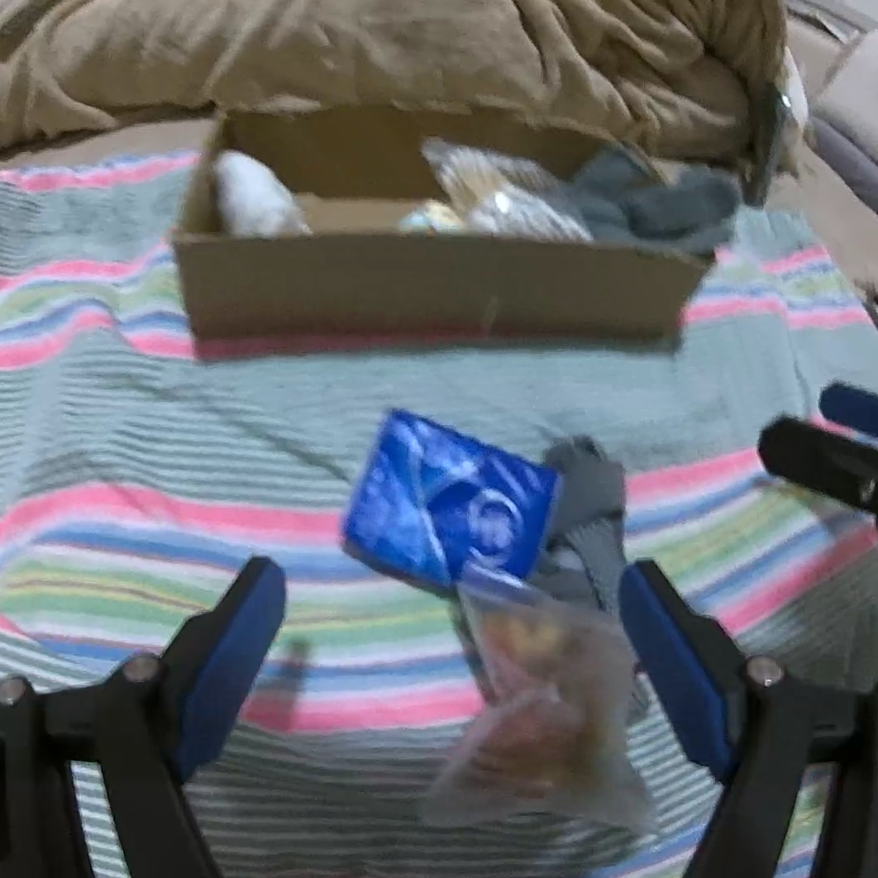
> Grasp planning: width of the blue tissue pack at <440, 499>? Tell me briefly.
7.3 centimeters
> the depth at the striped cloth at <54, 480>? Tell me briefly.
The depth is 16.4 centimeters.
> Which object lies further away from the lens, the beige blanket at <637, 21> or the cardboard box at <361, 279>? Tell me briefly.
Looks like the beige blanket.
